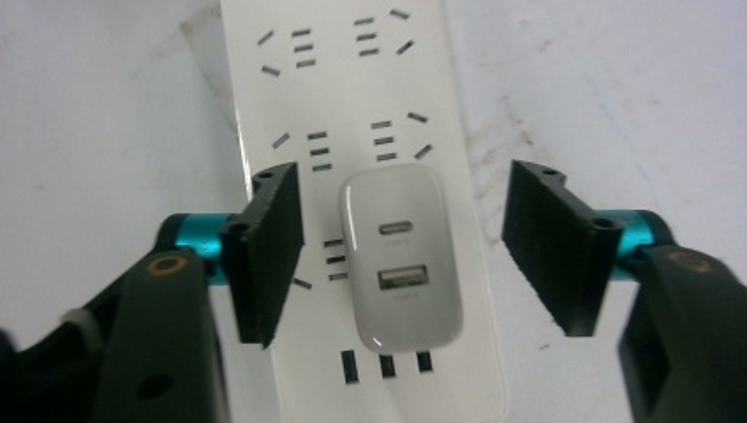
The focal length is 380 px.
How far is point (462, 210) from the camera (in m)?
0.141
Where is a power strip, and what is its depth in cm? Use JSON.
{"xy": [346, 96], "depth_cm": 14.1}
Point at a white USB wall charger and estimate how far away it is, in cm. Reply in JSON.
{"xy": [393, 201], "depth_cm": 13.5}
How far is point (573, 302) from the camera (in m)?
0.081
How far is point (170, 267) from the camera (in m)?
0.073
